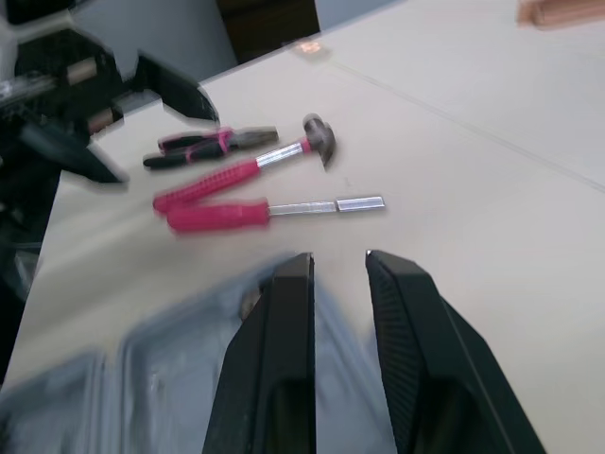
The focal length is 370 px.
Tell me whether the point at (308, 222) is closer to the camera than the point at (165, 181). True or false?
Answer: true
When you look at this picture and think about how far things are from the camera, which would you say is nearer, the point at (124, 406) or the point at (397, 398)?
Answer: The point at (397, 398) is nearer the lens.
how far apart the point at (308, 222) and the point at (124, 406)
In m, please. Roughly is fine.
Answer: 0.18 metres or so.
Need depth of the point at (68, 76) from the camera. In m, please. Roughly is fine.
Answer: 0.23 metres, roughly.
